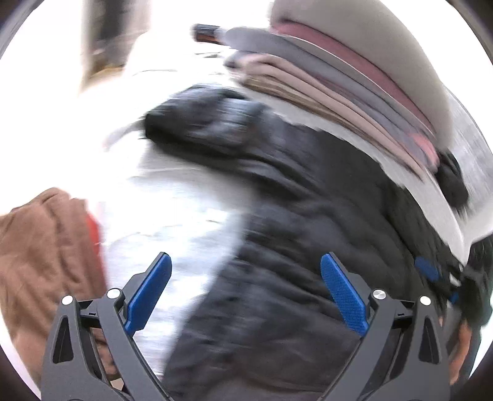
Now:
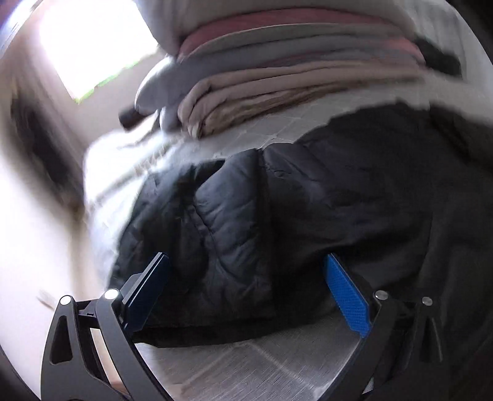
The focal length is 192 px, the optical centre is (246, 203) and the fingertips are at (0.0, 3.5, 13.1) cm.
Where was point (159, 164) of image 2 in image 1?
[207, 78]
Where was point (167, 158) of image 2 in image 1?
[215, 79]
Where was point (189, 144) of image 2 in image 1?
[235, 82]
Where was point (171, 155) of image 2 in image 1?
[219, 80]
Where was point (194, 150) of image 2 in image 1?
[235, 87]
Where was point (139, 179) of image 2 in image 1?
[186, 78]
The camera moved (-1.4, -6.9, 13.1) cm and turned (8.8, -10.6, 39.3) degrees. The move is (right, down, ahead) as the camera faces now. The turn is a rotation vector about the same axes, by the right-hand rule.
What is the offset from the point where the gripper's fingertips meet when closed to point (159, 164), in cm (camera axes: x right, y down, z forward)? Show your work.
Match in image 1: (207, 78)
Lens distortion: too large to triangulate
Estimated depth ≈ 31.3 cm
Right of the camera ≈ -15.6 cm
Down from the camera ≈ -7.0 cm
From the fingertips = (right, down, depth) − fingertips = (-15.6, -7.0, 31.3) − (0.0, 3.5, 13.1) = (-15.6, -10.5, 18.2) cm
Would closing now pinch that exact spot? no
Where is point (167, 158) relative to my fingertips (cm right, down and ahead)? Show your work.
Match in image 1: (215, 79)
Lens distortion: too large to triangulate
Estimated depth ≈ 32.0 cm
Right of the camera ≈ -14.3 cm
Down from the camera ≈ -8.3 cm
From the fingertips = (right, down, depth) − fingertips = (-14.3, -8.3, 32.0) − (0.0, 3.5, 13.1) = (-14.3, -11.8, 18.9) cm
Would closing now pinch that exact spot? no
